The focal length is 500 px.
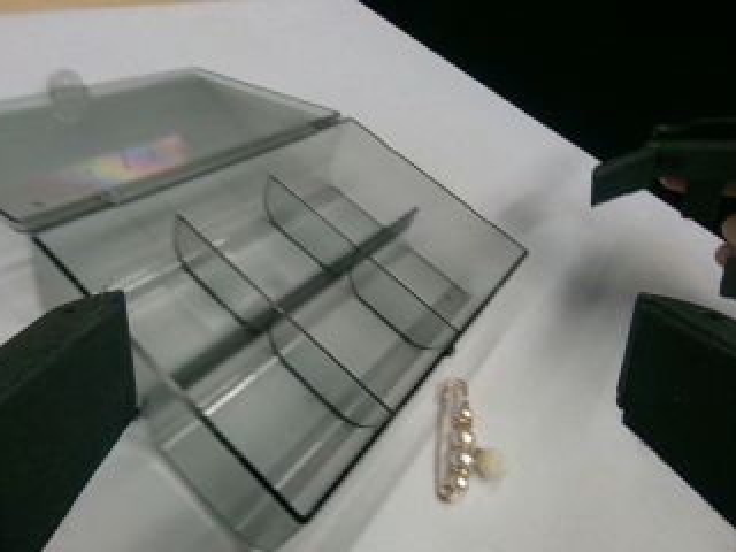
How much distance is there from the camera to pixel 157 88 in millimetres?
307

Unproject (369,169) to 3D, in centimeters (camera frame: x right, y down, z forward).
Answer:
(0.0, -6.1, 28.7)

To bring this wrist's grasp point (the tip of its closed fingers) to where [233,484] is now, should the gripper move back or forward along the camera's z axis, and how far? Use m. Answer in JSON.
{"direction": "forward", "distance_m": 0.050}

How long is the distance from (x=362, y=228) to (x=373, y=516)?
0.159 meters

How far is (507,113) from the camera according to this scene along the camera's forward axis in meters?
0.501

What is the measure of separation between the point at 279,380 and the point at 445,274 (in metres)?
0.128

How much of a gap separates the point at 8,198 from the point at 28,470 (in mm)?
199

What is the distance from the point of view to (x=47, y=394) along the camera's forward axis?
0.062 m

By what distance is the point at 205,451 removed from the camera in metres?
0.159

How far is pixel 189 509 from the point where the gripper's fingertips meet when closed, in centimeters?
10.2

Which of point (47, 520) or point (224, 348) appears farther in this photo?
point (224, 348)

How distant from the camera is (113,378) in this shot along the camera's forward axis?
0.256 ft

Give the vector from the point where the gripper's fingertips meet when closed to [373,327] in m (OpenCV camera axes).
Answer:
(0.001, 0.018, 0.131)

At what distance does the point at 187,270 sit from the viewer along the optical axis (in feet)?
0.729

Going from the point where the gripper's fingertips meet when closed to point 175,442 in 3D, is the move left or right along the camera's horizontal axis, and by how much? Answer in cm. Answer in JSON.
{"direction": "left", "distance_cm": 6.7}

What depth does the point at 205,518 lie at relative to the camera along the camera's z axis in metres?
0.160

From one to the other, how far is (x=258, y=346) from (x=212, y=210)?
8.0 centimetres

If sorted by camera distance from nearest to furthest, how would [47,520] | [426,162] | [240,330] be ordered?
[47,520] → [240,330] → [426,162]

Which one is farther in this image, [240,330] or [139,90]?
[139,90]

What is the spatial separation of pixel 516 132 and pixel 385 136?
16.4cm

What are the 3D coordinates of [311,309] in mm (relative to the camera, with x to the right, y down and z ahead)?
(-27, 16, 237)

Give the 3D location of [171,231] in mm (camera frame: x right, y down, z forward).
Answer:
(-94, -21, 231)

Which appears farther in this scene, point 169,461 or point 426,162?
point 426,162

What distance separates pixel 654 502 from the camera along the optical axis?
0.799 feet

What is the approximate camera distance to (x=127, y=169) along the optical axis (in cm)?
25.0

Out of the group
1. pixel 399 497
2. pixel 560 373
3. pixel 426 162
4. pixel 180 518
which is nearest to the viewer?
pixel 180 518
